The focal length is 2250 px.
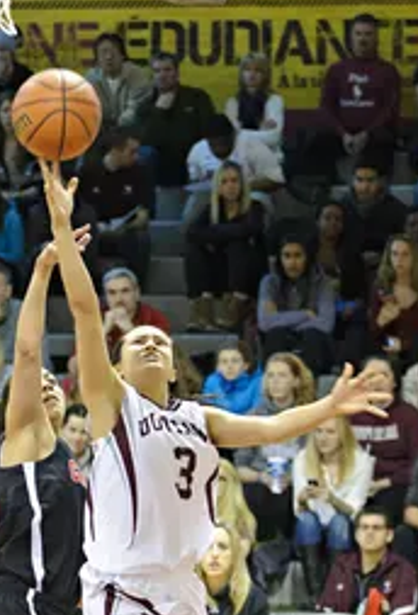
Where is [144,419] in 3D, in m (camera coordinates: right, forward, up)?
(-0.19, 6.59, -0.33)

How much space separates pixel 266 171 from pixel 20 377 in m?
10.8

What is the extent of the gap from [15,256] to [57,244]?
1017 cm

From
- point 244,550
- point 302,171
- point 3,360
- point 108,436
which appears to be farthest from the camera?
point 302,171

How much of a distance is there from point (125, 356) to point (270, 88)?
37.1 ft

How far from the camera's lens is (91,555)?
6.70 m

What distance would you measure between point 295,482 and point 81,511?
671 centimetres

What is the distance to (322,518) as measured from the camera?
43.6 ft

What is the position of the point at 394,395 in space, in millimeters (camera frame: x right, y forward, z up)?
(1194, 14523, -563)

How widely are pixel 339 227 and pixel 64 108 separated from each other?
931 cm

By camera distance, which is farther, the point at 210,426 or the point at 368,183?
the point at 368,183

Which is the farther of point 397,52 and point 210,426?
point 397,52

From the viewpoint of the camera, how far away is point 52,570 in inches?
267

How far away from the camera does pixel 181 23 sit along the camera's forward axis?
18.2 meters

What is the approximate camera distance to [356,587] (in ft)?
41.7

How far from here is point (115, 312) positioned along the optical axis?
14.3 m

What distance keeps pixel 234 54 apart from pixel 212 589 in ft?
23.8

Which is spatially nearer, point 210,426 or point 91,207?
point 210,426

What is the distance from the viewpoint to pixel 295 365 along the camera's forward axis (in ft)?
45.6

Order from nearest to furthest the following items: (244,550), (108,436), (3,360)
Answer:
(108,436)
(244,550)
(3,360)

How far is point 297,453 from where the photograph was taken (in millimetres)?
13846

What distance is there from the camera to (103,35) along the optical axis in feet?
58.0

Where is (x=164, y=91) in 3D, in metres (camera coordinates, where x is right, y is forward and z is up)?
(-0.35, 17.55, 1.67)
